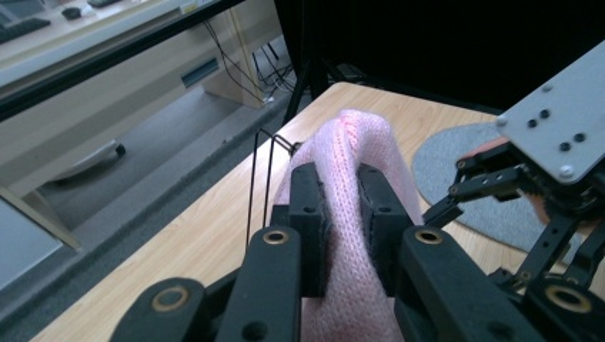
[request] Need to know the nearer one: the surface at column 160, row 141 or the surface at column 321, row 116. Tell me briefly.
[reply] The surface at column 321, row 116, by the look of it.
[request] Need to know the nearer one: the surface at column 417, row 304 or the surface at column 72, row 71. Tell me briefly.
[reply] The surface at column 417, row 304, by the look of it.
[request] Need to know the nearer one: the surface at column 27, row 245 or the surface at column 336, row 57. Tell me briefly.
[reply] The surface at column 27, row 245, by the look of it.
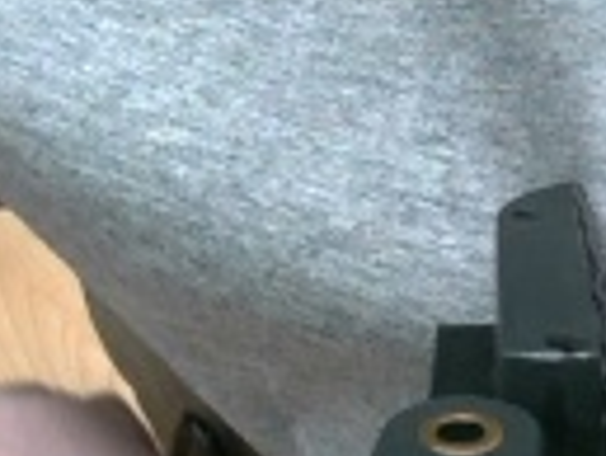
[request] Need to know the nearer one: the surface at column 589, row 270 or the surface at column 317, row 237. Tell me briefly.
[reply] The surface at column 589, row 270, by the look of it.
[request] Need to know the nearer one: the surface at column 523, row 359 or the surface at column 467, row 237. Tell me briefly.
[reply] The surface at column 523, row 359, by the look of it.
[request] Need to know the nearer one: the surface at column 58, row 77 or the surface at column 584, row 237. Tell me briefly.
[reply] The surface at column 584, row 237, by the look of it.
